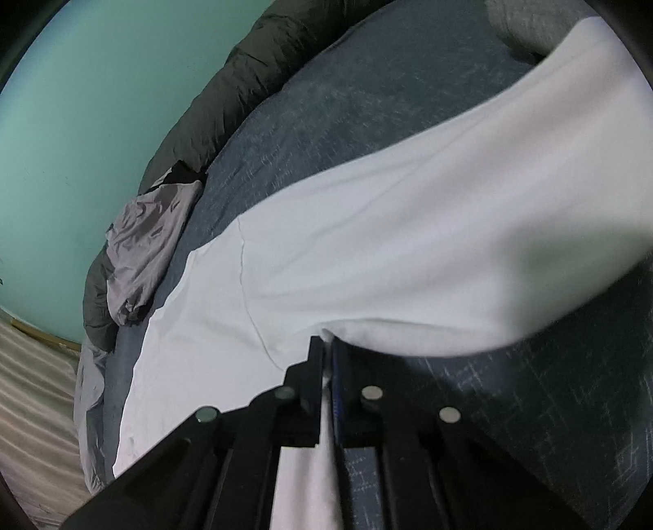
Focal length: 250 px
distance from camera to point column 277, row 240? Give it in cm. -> Estimated at 20.0 cm.
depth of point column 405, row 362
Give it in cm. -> Point column 405, row 362 sits about 10.6 cm away.
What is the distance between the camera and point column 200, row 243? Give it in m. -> Close to 0.378 m.
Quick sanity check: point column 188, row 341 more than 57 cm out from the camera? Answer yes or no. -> no
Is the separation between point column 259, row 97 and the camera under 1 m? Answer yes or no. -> yes
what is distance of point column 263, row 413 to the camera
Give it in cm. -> About 6.5 cm from the camera.
